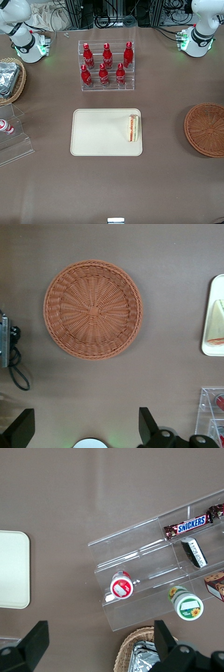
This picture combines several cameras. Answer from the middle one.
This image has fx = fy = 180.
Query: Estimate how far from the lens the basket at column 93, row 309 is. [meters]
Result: ~0.573 m.
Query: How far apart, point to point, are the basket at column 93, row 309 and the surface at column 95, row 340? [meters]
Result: ~0.097 m.
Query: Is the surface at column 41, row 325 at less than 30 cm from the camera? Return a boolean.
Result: False
